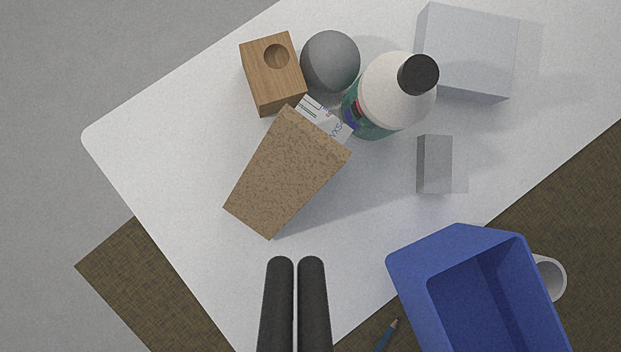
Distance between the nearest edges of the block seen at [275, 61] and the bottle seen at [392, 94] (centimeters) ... 4.3
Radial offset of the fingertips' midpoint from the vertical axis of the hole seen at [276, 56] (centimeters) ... 15.7
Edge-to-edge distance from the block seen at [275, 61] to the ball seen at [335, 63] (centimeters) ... 0.6
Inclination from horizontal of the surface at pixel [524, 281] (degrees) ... 90
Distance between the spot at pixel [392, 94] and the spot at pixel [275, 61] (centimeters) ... 13.4
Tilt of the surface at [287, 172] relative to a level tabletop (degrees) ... 57
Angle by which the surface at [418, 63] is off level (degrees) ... 0
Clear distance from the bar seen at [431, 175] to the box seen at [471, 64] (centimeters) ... 5.0
